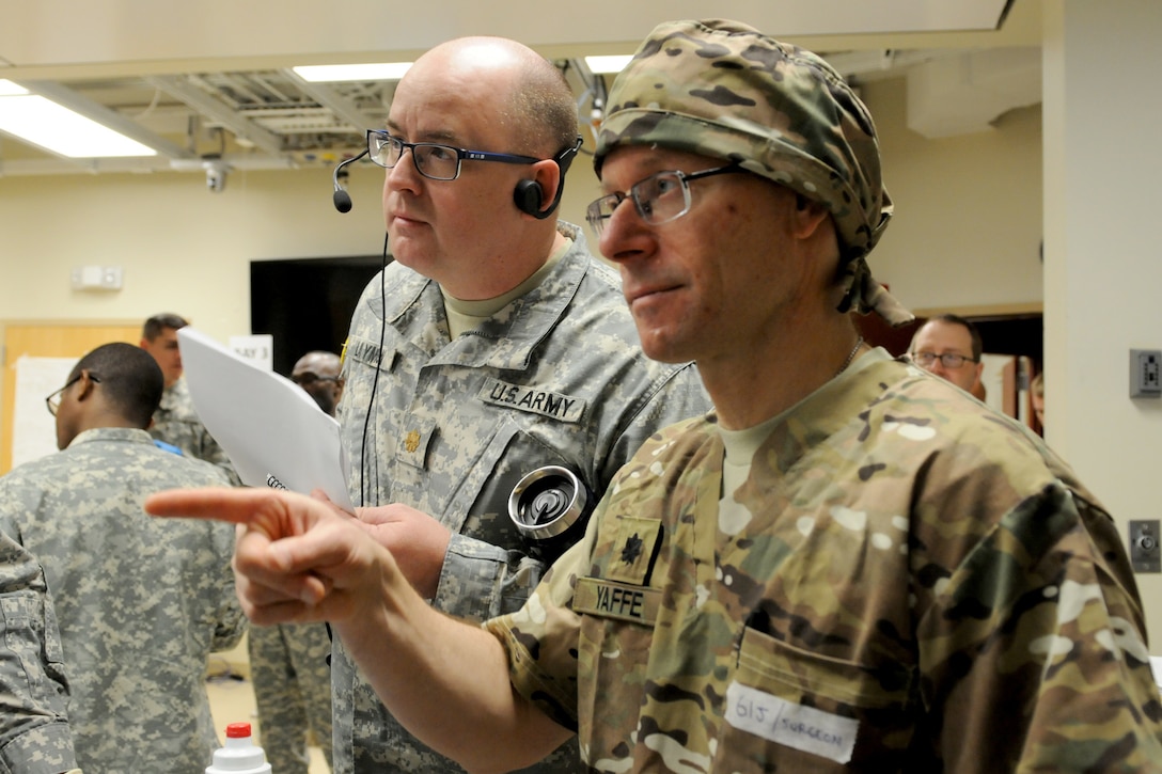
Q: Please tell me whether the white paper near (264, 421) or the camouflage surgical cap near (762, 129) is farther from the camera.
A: white paper
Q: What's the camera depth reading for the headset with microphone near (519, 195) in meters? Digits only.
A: 1.75
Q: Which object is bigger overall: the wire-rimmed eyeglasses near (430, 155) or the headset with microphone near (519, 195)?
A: headset with microphone
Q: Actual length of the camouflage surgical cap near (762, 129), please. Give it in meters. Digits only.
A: 0.30
